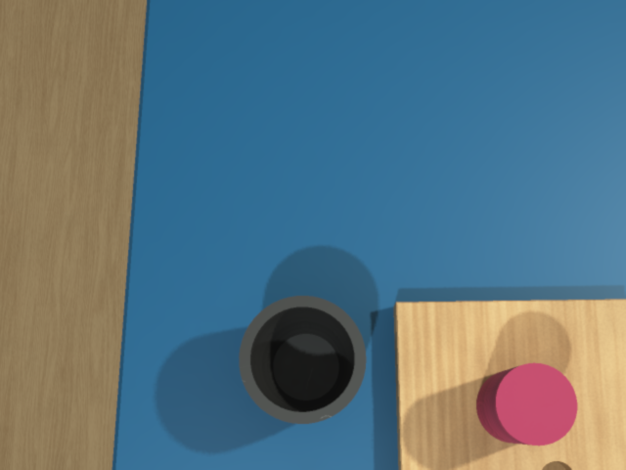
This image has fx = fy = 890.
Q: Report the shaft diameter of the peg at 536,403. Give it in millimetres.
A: Around 29mm.
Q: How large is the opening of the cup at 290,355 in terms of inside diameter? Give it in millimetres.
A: Around 38mm.
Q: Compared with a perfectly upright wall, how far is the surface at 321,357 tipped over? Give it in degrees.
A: Around 90°.
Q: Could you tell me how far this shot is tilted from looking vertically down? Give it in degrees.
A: Around 12°.
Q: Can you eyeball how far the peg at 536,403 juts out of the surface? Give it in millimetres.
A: Around 43mm.
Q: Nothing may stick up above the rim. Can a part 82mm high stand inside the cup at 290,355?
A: No.
